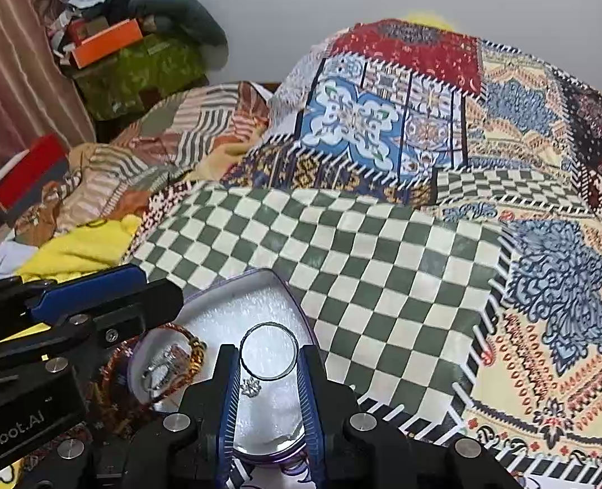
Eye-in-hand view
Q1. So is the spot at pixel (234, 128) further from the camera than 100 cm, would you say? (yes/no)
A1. no

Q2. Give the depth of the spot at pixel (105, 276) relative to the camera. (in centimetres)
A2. around 14 cm

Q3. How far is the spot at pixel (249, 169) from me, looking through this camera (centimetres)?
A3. around 42 cm

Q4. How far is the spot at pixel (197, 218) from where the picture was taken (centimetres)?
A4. around 24 cm

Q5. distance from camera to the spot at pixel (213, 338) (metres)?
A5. around 0.17 m

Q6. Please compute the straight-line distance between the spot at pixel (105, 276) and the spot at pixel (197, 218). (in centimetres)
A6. around 11 cm

